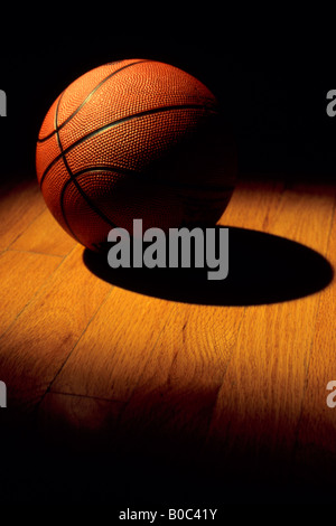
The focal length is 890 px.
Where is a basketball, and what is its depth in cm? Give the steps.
Position in the image: (134, 151)
Endpoints: (36, 167), (231, 138)
Size in the image = √((231 - 36)² + (167 - 138)²) = 197 px
True size ≈ 23.6 cm
Depth = focal length × true size / size in the image = 890 × 23.6 / 197 = 106.6 cm
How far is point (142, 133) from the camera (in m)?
1.046
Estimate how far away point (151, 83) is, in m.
1.068
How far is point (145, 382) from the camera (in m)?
0.963
